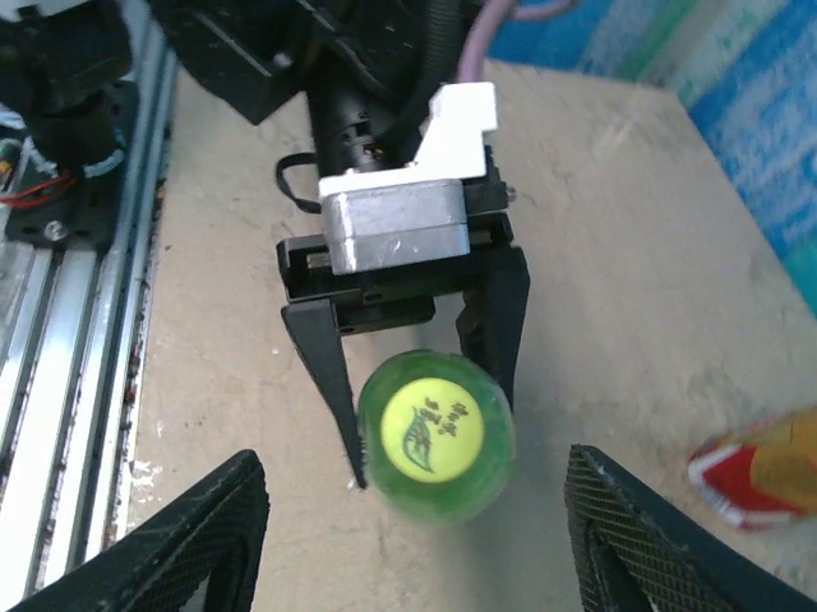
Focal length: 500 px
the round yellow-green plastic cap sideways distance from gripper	Right: 5 mm
